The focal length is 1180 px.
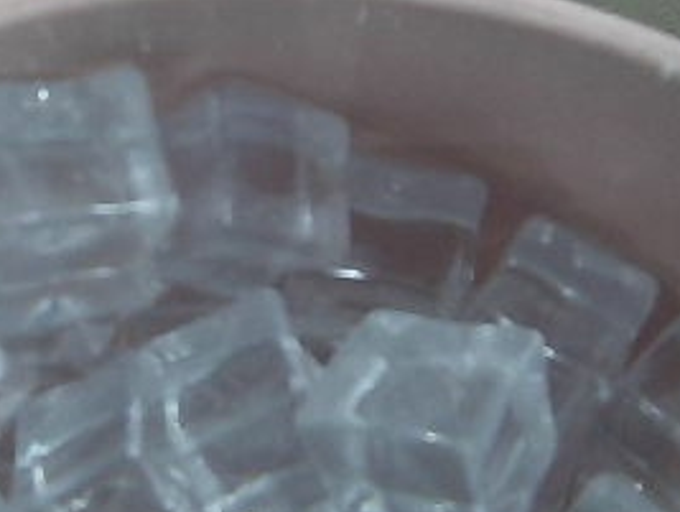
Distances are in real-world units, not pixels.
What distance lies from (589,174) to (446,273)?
0.093ft

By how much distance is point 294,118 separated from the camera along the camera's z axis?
0.175 m

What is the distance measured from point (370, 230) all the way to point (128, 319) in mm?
40

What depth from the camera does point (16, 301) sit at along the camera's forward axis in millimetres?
155

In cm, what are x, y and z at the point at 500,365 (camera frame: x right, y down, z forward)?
(2.2, 1.5, 16.6)

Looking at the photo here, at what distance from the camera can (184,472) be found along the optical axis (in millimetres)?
155

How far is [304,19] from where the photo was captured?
0.585 feet

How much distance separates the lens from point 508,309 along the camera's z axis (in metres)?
0.183

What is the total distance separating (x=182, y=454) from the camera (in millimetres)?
155

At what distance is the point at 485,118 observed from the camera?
0.611 ft

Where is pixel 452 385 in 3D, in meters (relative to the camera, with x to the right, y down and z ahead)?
(0.015, 0.017, 0.162)

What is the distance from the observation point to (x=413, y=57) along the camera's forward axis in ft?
0.601

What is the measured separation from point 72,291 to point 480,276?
0.063 m

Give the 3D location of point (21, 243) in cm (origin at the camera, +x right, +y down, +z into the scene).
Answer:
(-4.2, -0.2, 15.4)

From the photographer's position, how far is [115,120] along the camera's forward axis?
6.34 inches

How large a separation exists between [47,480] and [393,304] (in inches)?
2.22
